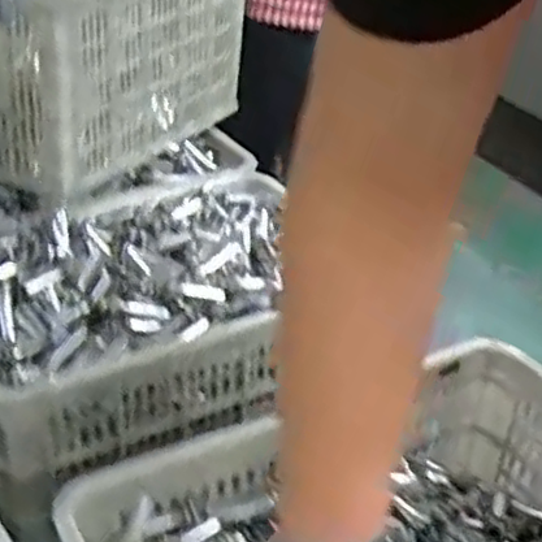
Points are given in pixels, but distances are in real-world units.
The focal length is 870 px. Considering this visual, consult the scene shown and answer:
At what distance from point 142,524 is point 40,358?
0.248m

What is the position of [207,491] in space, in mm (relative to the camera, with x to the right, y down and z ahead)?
(-61, 210, 823)

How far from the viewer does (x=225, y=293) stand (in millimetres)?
1025

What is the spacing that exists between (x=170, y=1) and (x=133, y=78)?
13.5cm

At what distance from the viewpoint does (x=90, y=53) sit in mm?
1082

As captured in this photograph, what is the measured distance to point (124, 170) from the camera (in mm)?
1219

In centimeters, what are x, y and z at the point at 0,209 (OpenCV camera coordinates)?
(-35.6, -8.1, 113.9)

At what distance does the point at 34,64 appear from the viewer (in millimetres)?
1057

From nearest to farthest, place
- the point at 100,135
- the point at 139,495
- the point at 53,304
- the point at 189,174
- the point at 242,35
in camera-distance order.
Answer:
the point at 139,495 → the point at 53,304 → the point at 100,135 → the point at 189,174 → the point at 242,35

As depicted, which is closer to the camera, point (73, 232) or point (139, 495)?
point (139, 495)

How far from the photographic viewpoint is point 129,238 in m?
1.077

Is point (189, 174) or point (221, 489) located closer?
point (221, 489)

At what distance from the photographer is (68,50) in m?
1.042

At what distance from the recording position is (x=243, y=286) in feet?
3.421

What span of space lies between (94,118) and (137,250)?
19.1 centimetres

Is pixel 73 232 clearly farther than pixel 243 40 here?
No

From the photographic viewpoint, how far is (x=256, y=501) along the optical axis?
2.751 ft

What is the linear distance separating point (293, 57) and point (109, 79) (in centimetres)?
42.1

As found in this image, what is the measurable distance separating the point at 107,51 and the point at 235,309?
14.89 inches

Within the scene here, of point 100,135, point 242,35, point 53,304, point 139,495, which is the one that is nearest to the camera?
point 139,495

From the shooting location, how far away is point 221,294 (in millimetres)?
1026

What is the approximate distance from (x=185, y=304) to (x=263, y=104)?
531mm

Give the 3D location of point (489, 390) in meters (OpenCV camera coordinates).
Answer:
(0.250, 0.137, 1.004)
